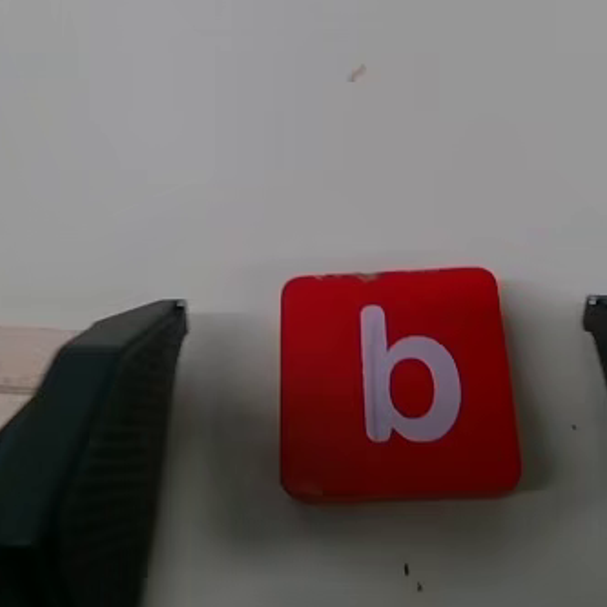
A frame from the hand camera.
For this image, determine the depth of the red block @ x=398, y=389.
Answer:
It's 4.1 inches away.
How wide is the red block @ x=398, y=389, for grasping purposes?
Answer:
Approximately 1.3 inches.
